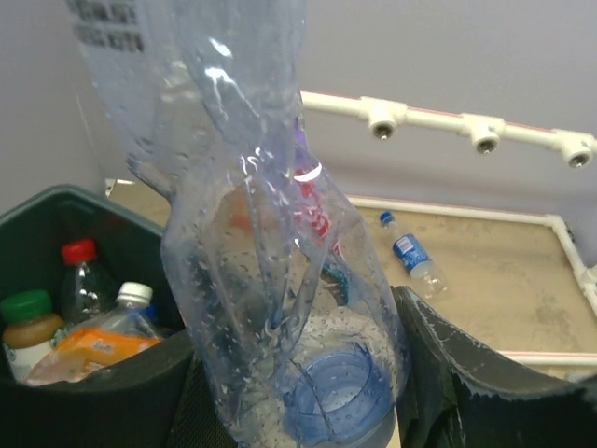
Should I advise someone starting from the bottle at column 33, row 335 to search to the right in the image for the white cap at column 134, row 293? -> yes
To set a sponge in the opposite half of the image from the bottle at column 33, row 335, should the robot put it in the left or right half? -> right
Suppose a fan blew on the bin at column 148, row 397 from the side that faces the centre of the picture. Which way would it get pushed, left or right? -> left
